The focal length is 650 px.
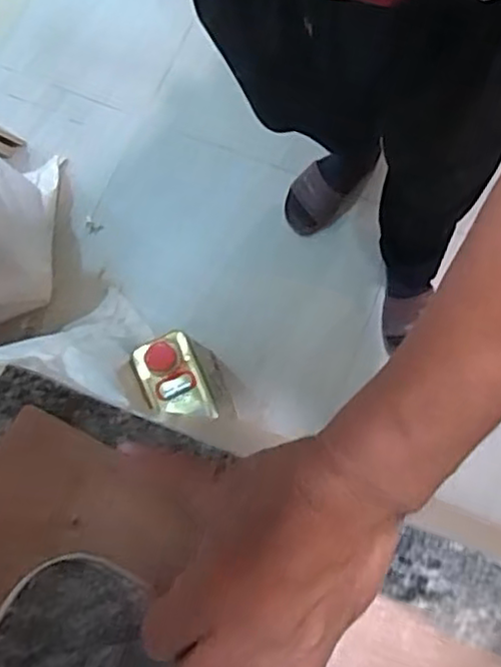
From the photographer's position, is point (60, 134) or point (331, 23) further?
point (60, 134)

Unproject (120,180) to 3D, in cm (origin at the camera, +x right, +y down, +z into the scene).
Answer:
(-25.9, -31.8, 134.9)

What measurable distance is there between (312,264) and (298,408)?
280mm

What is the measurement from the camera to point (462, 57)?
0.560 metres

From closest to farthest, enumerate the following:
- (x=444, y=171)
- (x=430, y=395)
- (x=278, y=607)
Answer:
1. (x=430, y=395)
2. (x=278, y=607)
3. (x=444, y=171)

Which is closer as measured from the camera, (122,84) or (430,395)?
(430,395)

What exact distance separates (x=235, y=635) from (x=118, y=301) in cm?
104.6

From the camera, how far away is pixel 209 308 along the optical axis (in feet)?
4.252

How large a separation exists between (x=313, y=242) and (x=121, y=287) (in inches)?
15.02

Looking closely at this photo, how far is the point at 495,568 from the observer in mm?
350

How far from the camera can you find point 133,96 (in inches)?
54.10

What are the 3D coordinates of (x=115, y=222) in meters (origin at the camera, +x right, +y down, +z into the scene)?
(-0.264, -0.230, 1.341)

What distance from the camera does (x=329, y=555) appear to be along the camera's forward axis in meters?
0.316

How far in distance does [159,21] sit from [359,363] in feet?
2.797

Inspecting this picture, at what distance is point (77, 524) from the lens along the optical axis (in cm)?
36.8

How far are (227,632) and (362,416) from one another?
10.8 centimetres

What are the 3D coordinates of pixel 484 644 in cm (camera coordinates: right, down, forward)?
(12.1, 15.7, 34.4)

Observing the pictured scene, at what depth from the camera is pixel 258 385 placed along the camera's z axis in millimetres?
1275

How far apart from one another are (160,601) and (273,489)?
6.7cm

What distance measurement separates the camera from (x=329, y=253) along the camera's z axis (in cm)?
129.2

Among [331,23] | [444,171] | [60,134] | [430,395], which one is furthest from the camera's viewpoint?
[60,134]

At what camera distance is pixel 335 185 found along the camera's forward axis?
126.1 centimetres

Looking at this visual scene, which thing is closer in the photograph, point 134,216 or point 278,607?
point 278,607
